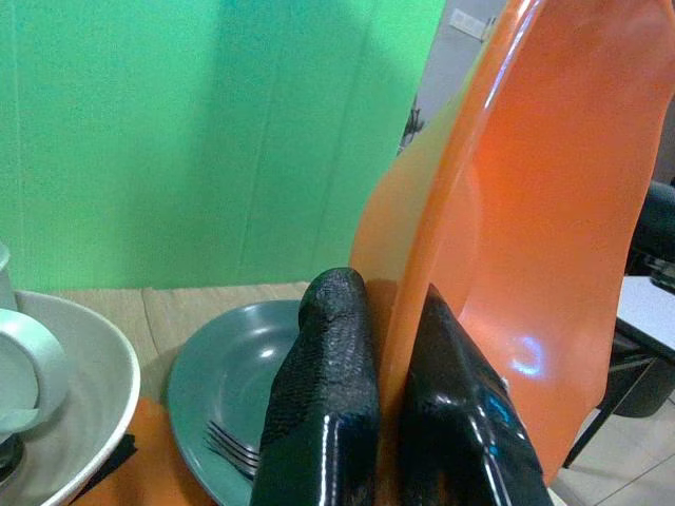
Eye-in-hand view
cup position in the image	(x=22, y=369)
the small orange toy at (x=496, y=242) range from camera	Not in view
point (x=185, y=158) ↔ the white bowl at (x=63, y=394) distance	9 inches
